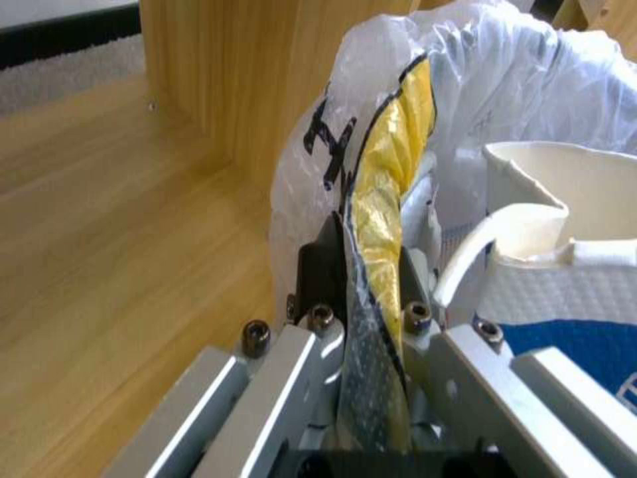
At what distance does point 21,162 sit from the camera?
381 millimetres

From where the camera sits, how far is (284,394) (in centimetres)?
7.5

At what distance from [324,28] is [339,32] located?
1.6cm

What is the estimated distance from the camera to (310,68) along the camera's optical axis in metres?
0.325

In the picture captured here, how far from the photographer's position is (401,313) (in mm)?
107

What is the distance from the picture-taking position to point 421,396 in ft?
0.323

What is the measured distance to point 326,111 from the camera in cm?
15.0

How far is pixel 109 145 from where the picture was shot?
429mm

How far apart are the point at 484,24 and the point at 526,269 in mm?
89

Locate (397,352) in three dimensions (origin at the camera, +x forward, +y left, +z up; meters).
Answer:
(0.100, -0.025, -0.026)

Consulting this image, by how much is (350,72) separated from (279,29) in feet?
0.712

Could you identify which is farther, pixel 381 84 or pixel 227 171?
pixel 227 171

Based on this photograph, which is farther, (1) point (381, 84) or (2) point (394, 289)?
(1) point (381, 84)

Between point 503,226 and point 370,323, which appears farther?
point 503,226

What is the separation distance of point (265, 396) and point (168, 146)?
0.448 metres

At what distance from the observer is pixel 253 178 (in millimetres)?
448

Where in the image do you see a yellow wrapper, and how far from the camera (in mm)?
[388,200], 121 mm

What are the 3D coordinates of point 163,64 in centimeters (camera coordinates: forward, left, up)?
(48.3, 23.2, 19.9)
